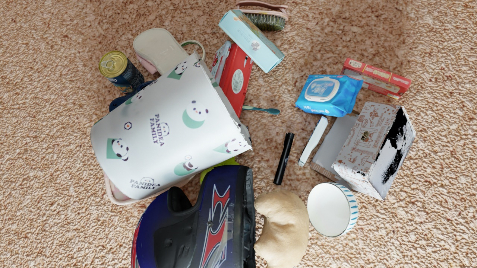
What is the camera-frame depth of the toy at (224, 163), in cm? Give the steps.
Edges: (199, 183), (238, 163)
Real size parallel to the image plane ≈ 10.8 cm
Apparent size = √((238 − 199)² + (183 − 163)²) = 44 px
Focal length ≈ 340 px
Depth = focal length × real size / apparent size = 340 × 10.8 / 44 = 83.5 cm
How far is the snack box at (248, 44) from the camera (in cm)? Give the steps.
Edges: (225, 13), (276, 65)
Real size parallel to the image plane ≈ 18.3 cm
Apparent size = √((276 − 225)² + (65 − 13)²) = 73 px
Depth = focal length × real size / apparent size = 340 × 18.3 / 73 = 85.2 cm
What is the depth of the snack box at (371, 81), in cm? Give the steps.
Edges: (342, 67), (407, 90)
Real size parallel to the image plane ≈ 16.3 cm
Apparent size = √((407 − 342)² + (90 − 67)²) = 69 px
Depth = focal length × real size / apparent size = 340 × 16.3 / 69 = 80.3 cm
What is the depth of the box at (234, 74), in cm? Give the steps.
Edges: (226, 41), (239, 117)
Real size parallel to the image plane ≈ 19.8 cm
Apparent size = √((239 − 226)² + (117 − 41)²) = 77 px
Depth = focal length × real size / apparent size = 340 × 19.8 / 77 = 87.4 cm
